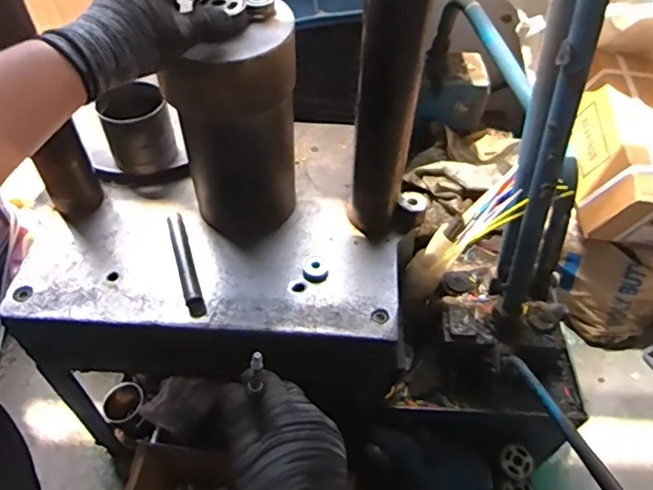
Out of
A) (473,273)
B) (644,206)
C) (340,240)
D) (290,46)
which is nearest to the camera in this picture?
(290,46)

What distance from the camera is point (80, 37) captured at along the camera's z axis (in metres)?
0.405

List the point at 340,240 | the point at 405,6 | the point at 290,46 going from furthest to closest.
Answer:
the point at 340,240 > the point at 290,46 > the point at 405,6

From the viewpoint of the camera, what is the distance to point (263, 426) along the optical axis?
0.419 meters

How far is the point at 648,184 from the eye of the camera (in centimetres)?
86.8

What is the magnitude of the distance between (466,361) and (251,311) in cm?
32.5

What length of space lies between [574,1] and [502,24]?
65.6 cm

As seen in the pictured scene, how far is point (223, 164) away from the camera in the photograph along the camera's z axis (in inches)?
23.66

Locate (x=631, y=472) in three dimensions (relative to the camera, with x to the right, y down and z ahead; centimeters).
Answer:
(49.8, 37.1, 87.2)

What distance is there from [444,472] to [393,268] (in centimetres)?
30.3

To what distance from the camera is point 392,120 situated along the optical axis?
56.4 cm

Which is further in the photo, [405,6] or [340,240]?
[340,240]

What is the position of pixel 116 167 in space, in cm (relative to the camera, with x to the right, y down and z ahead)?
(-28.7, -10.6, 73.2)

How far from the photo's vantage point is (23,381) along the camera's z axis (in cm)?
100.6

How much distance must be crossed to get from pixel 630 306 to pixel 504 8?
0.621 metres

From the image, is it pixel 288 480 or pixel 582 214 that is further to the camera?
pixel 582 214

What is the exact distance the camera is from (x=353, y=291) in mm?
637

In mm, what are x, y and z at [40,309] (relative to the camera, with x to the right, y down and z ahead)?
(-325, 73, 609)

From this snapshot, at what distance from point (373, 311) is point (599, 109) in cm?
65.9

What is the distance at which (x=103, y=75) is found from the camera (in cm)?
42.9

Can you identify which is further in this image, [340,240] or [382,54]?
[340,240]

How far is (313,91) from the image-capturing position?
2.815 feet

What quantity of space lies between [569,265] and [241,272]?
26.29 inches
